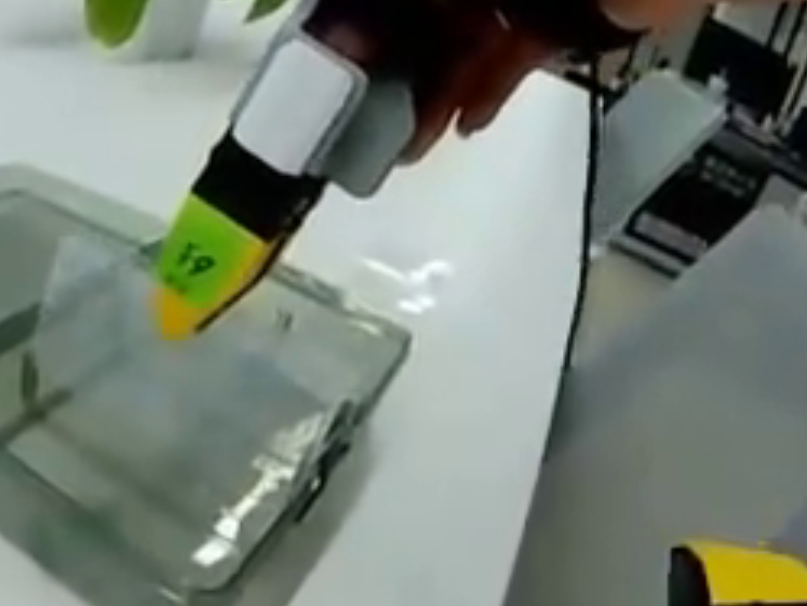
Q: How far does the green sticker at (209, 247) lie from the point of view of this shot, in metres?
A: About 0.181 metres
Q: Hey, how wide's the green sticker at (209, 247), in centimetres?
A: About 2.3 centimetres
